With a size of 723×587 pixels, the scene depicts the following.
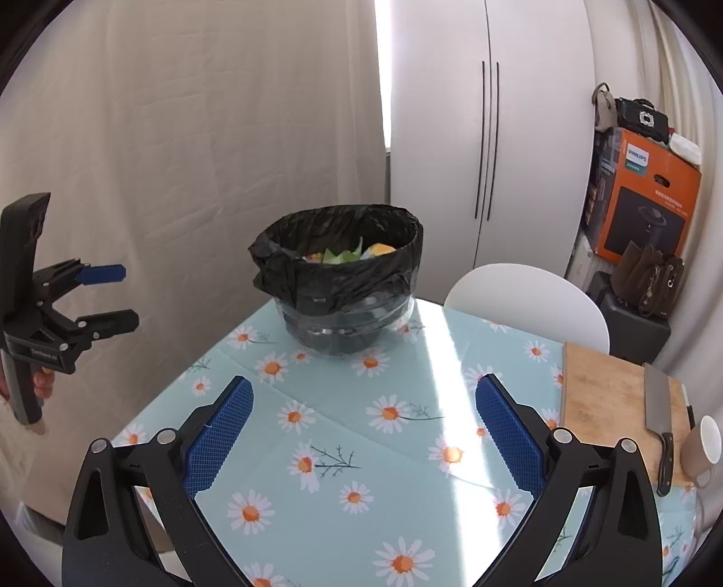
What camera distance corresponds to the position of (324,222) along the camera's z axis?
0.51 m

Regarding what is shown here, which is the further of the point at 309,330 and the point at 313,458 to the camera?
the point at 309,330

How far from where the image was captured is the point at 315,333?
1.271 feet

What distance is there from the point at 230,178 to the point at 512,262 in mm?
1290

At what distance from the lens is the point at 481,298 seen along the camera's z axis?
22.07 inches

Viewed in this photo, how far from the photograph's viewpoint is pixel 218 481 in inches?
10.59

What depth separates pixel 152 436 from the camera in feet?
1.01

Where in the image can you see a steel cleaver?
(659, 407)

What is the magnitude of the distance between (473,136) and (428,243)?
0.63 m

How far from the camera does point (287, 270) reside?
0.33 metres

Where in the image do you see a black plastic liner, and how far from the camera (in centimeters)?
(337, 276), 32.0 centimeters

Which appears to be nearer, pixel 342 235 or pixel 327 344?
pixel 327 344

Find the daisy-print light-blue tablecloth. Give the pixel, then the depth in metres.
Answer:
(407,452), 0.310 metres

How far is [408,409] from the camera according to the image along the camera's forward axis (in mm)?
362

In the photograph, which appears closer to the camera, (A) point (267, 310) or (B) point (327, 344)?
(B) point (327, 344)

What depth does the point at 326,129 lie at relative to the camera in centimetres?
85.0

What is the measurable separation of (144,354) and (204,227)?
1.139 feet

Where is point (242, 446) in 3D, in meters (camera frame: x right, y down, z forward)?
(-0.160, 0.199, 0.316)

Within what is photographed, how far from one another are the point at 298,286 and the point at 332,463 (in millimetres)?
226

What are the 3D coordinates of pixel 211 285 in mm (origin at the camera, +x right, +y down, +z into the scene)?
(-393, -39, 661)
